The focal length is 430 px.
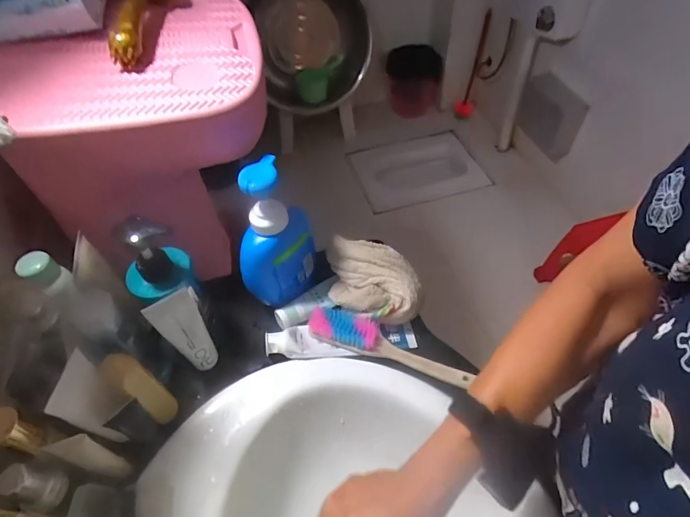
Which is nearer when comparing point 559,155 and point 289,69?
point 559,155

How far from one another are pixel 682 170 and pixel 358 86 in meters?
1.979

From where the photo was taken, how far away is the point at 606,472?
27.9 cm

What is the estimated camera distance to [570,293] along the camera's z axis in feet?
1.081

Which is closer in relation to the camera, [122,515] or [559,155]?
[122,515]

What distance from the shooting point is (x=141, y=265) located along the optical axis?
1.547 feet

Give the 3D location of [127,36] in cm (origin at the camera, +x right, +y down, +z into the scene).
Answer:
(-21.9, -22.4, 43.2)

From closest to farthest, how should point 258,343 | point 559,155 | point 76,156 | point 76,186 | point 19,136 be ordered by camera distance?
point 19,136, point 76,156, point 76,186, point 258,343, point 559,155

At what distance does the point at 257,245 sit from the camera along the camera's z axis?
20.92 inches

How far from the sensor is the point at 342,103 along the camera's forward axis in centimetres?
206.3

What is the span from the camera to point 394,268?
1.872 ft

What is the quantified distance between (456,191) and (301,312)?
1.516 metres

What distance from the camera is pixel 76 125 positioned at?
0.401 metres

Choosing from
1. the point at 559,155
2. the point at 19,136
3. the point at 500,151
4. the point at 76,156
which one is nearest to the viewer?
the point at 19,136

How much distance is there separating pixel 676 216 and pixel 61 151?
0.506m

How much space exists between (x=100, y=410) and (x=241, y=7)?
49.3 centimetres

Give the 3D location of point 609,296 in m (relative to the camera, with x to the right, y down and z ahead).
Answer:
(0.195, 0.028, 0.317)

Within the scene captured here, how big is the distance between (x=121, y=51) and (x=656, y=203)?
18.93 inches

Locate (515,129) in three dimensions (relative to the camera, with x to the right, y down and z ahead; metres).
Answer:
(0.779, -0.590, 1.965)

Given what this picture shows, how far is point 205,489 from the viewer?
475mm

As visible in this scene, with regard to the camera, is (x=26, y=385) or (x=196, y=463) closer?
(x=26, y=385)

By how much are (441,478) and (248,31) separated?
20.41 inches

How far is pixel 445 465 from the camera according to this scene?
33.2cm
